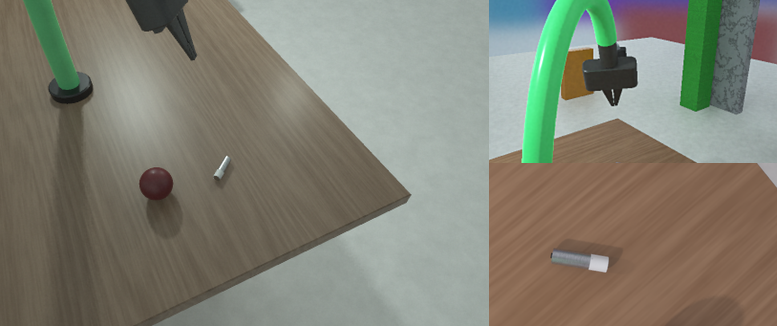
| camera depth of the point at (714, 176) | 14 inches |
| distance camera to the point at (620, 286) | 13 inches |
| the point at (610, 206) distance from viewpoint | 13 inches |
| camera range to the battery at (580, 260) | 12 inches |
| the point at (588, 186) camera range | 13 inches |
| the battery at (580, 260) distance from the point at (714, 176) | 6 inches |
